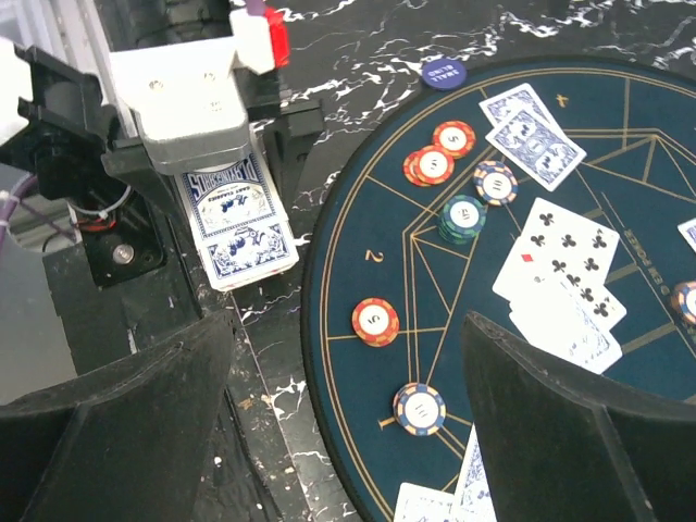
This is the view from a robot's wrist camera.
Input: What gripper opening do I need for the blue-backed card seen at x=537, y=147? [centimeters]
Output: Maybe 8.6 cm.
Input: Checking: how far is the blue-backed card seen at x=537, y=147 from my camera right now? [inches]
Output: It's roughly 17.6 in from the lens.
